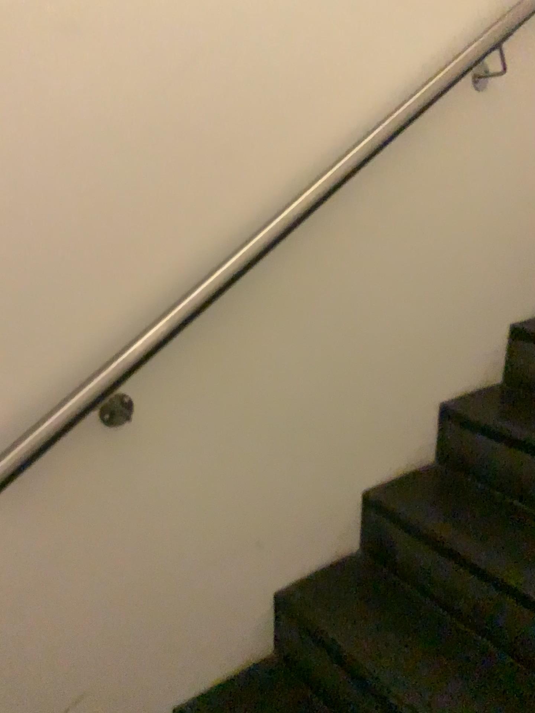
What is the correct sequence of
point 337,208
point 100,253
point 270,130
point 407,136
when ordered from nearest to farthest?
point 100,253 → point 270,130 → point 337,208 → point 407,136

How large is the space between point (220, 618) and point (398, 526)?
1.49 ft

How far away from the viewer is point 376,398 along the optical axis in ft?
4.72

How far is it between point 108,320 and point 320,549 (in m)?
0.81

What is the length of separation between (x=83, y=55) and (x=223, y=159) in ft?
0.88

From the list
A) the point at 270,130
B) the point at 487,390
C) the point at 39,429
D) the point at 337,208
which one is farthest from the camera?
the point at 487,390

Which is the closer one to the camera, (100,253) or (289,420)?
(100,253)

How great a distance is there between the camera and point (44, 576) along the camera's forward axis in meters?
1.02

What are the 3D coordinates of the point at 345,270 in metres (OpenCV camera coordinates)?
(0.17, -0.17, 1.27)

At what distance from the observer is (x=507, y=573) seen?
1195 mm

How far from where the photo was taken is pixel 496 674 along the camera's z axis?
1.16 metres

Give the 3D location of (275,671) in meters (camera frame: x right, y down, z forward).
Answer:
(0.02, 0.74, 1.37)

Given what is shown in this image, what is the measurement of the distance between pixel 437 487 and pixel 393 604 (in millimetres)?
312

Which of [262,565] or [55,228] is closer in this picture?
[55,228]

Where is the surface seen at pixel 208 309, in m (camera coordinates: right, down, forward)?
(-0.10, -0.07, 1.08)

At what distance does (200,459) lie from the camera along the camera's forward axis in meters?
1.15

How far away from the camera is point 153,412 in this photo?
3.49ft

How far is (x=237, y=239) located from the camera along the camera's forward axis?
42.6 inches

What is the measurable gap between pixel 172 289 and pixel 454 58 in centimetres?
76

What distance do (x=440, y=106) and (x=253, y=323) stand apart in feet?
2.18

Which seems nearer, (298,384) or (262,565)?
(298,384)

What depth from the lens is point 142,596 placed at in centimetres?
115

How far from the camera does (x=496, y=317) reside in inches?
64.8
